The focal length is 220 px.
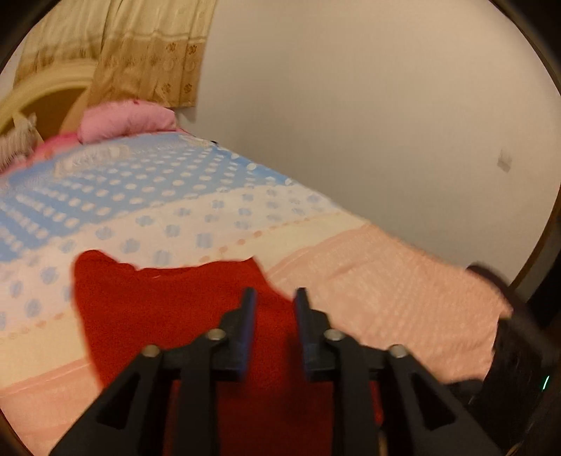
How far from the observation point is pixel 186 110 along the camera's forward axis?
1370 mm

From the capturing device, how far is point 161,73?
987 millimetres

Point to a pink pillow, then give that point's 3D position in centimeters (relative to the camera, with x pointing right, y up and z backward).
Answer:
(126,119), at (-71.9, 59.2, -73.9)

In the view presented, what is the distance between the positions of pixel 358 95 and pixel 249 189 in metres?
1.01

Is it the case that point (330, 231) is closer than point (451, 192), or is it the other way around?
point (330, 231)

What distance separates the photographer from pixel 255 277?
0.26 metres

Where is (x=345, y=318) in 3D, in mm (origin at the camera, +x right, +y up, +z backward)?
(90, -98, -251)

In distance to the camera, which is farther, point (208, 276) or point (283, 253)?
point (283, 253)

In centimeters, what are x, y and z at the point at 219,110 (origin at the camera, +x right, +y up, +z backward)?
(-47.7, 113.9, -158.8)

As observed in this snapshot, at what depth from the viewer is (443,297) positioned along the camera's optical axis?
324mm

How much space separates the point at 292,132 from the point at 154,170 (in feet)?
3.80

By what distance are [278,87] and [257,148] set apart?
21.53 inches

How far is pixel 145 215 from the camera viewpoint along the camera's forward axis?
0.33m

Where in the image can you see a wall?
(351, 105)

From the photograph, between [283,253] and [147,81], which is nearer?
[283,253]

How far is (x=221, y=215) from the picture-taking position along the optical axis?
384 millimetres

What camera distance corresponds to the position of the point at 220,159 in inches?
25.87

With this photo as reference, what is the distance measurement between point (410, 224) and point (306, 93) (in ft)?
3.48

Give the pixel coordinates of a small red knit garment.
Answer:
(168, 309)

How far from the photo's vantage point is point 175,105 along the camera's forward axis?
122.3cm
